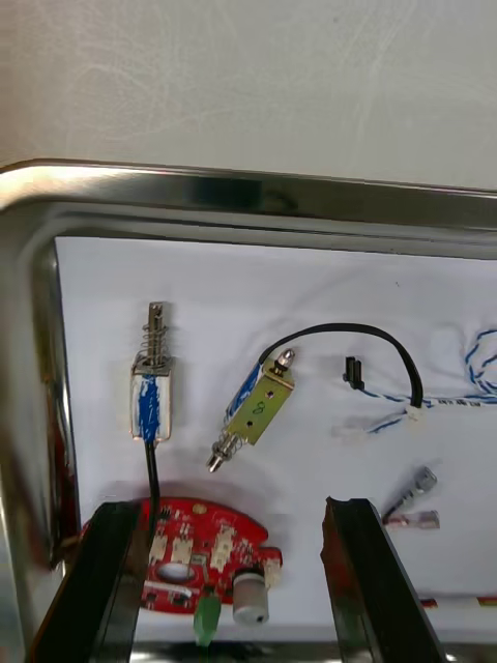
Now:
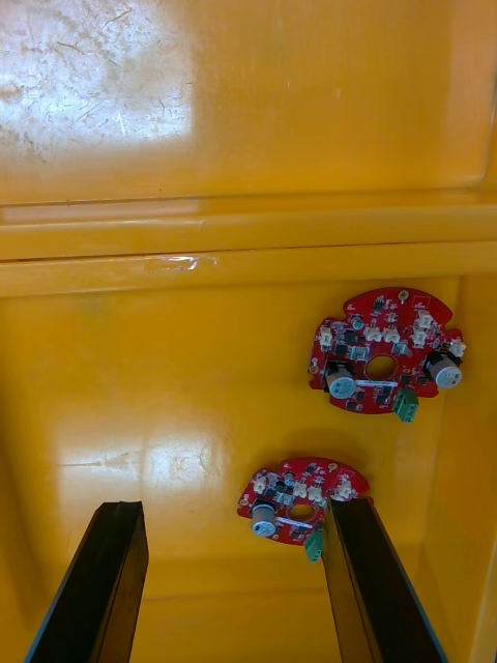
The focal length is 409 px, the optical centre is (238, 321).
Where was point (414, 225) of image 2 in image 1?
out of view
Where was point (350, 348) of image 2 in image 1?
out of view
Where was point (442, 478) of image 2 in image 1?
out of view
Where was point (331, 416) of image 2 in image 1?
out of view
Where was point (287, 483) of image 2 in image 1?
out of view
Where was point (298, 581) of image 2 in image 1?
out of view
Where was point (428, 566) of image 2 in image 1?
out of view
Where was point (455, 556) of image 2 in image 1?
out of view
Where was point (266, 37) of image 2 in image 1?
out of view
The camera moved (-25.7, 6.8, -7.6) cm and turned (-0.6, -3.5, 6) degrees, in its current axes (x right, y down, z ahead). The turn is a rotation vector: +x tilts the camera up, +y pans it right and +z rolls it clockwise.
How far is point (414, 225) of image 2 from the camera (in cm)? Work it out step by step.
Same point in image 1: out of view, so can't triangulate
Estimated depth ≈ 17.1 cm
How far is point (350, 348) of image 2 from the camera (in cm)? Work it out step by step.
Same point in image 1: out of view, so can't triangulate
Estimated depth ≈ 24.8 cm
